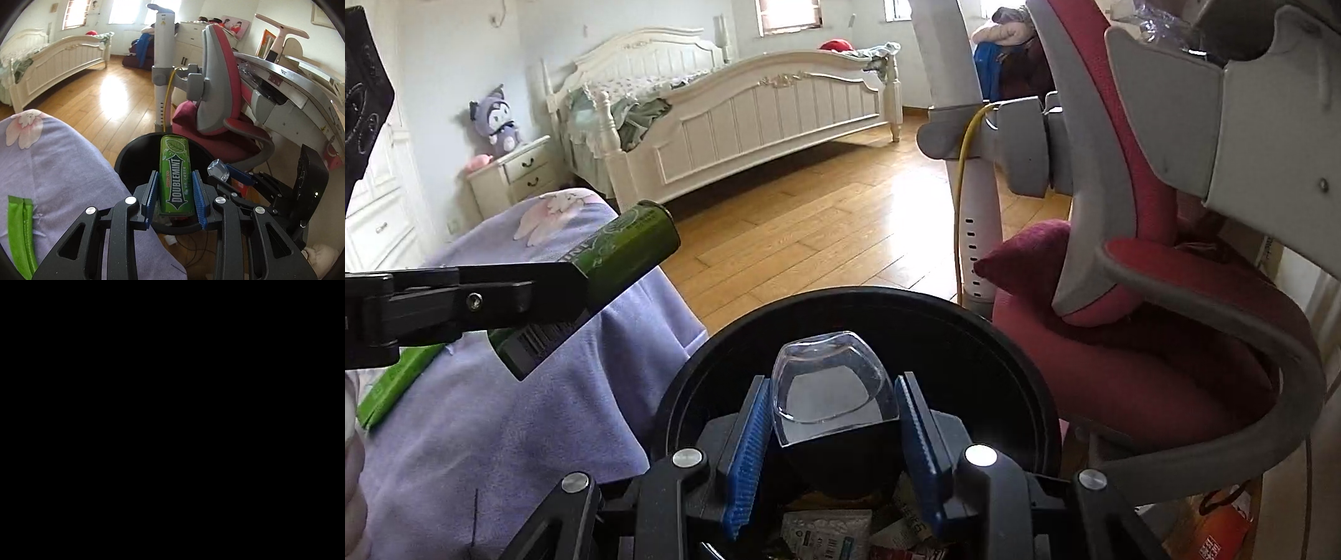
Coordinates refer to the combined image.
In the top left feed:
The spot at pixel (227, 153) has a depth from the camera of 44.6 cm.
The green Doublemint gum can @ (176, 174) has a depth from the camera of 11.1 cm.
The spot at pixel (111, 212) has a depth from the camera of 6.8 cm.
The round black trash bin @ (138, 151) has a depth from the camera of 33.9 cm.
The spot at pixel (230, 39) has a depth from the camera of 139.5 cm.
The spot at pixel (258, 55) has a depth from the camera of 74.9 cm.
